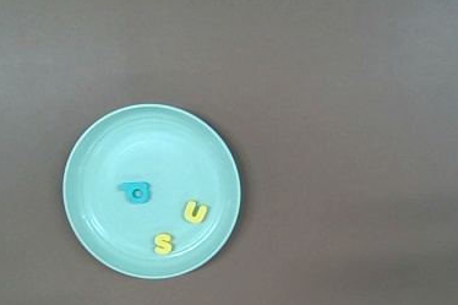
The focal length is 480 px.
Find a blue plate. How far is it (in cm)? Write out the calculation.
Location: (148, 158)
Edges: (64, 191), (240, 191)
Apparent size = 240 - 64 = 176 px
Real size ≈ 19.9 cm
Depth = focal length · real size / apparent size = 480 · 19.9 / 176 = 54.3 cm
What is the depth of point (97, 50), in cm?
53.1
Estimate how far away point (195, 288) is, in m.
0.579
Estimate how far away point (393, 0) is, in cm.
52.6
